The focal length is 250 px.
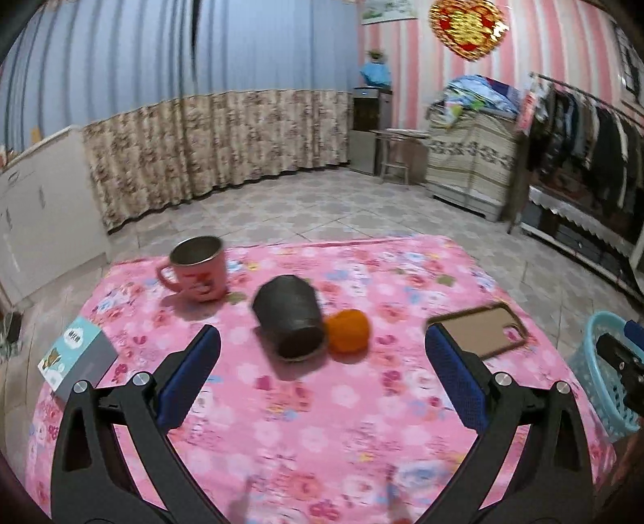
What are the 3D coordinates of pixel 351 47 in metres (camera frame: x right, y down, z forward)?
(0.353, -2.529, 2.156)

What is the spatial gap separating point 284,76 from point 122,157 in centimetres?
167.1

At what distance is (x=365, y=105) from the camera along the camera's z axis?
2340 millimetres

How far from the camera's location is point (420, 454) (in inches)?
5.82

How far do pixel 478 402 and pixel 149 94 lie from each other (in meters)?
2.29

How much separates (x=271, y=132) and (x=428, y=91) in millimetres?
1691

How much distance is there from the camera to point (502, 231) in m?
1.57

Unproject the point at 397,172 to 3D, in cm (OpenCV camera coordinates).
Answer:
(79.0, -93.2, 243.5)

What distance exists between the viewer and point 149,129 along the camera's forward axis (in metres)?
1.43

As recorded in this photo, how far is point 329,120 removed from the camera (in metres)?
2.50

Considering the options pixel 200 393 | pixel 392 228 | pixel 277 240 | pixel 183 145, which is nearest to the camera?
pixel 200 393

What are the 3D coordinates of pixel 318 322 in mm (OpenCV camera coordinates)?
(-3, 57, 230)

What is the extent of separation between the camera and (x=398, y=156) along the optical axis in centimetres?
239.5

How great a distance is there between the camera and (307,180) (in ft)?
7.96

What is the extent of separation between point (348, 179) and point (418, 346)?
7.994 feet

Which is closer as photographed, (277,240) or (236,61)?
(277,240)

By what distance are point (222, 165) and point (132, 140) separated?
889 millimetres

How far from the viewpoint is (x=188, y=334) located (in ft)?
0.86

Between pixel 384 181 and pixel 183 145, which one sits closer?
pixel 183 145

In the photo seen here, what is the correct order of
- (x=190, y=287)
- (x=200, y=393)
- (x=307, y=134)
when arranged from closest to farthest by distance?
1. (x=200, y=393)
2. (x=190, y=287)
3. (x=307, y=134)

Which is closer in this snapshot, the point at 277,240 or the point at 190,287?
the point at 190,287

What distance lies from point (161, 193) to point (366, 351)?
218.7 cm

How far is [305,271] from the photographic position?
369mm
